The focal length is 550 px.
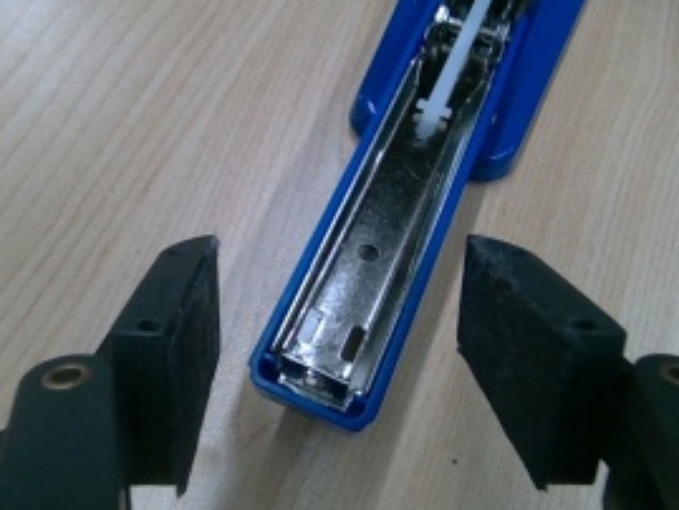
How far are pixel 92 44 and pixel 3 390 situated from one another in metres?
0.116

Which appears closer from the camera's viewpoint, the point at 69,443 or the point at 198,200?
the point at 69,443

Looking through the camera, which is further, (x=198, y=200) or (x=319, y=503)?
(x=198, y=200)

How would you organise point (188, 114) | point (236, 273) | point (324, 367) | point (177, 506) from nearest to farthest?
point (324, 367) → point (177, 506) → point (236, 273) → point (188, 114)

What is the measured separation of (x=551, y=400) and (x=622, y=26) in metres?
0.163

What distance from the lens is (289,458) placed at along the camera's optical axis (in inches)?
5.08

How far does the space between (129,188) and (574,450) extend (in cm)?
13.0

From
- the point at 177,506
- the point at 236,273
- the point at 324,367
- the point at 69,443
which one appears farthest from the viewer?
the point at 236,273

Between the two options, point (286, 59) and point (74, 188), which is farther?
point (286, 59)

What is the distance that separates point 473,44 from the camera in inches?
5.58

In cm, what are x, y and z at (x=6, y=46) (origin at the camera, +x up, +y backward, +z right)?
(7.1, -17.5, -11.4)

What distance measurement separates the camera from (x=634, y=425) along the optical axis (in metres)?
0.067

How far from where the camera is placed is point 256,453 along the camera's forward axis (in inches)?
5.07

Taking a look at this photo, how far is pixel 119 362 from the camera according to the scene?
0.068 meters

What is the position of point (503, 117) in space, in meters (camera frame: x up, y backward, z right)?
(0.039, -0.158, 0.045)

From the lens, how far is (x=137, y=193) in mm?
155

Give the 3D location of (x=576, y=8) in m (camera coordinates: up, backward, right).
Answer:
(0.078, -0.179, 0.074)

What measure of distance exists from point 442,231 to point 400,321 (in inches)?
0.93

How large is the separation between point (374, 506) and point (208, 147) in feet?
0.354

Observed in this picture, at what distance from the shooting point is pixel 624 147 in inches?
6.70

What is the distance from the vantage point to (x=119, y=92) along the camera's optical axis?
0.170 m

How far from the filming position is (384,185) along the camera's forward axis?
0.394ft

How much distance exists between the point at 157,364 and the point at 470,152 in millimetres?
89
